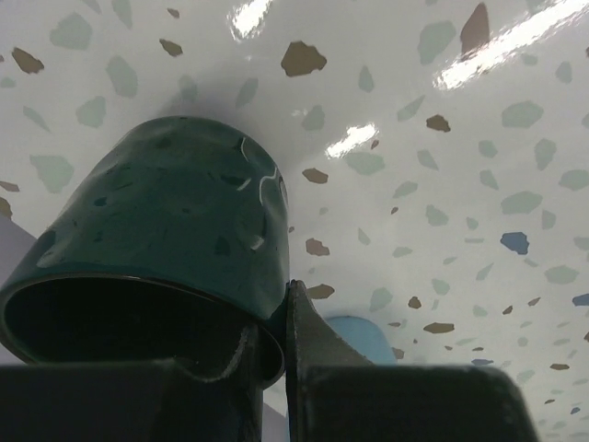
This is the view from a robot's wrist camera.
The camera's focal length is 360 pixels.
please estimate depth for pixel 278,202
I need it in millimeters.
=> 141 mm
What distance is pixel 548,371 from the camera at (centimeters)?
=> 27.6 cm
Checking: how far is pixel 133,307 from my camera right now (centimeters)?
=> 15.0 cm
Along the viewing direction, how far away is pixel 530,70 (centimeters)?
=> 15.2 cm
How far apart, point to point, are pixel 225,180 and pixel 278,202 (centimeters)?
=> 2.7 cm
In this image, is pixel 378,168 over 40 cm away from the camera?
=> no
